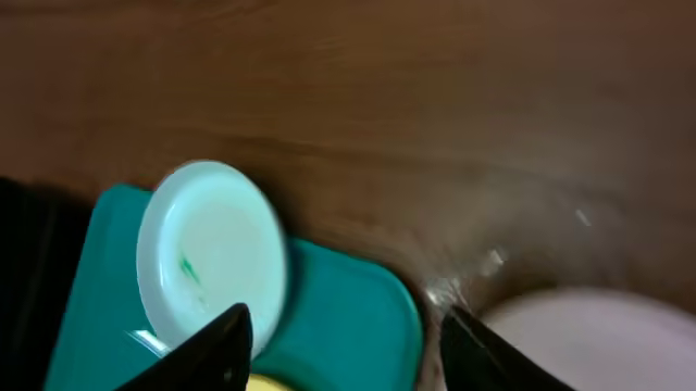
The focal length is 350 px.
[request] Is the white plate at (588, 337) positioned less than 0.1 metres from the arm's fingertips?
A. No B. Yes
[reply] A. No
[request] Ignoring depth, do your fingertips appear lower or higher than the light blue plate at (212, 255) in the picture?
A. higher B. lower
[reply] B. lower
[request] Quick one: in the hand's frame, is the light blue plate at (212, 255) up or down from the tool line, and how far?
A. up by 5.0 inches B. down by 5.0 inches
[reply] B. down by 5.0 inches
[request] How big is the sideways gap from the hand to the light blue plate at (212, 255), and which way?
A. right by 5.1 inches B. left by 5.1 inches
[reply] B. left by 5.1 inches
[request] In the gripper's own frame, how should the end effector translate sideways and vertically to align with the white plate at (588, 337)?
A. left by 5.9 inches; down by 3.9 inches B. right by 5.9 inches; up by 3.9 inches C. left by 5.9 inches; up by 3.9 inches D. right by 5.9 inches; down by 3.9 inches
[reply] D. right by 5.9 inches; down by 3.9 inches
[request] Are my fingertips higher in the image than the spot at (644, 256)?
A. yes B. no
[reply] B. no
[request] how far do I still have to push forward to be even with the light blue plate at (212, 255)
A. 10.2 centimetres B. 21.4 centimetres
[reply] B. 21.4 centimetres
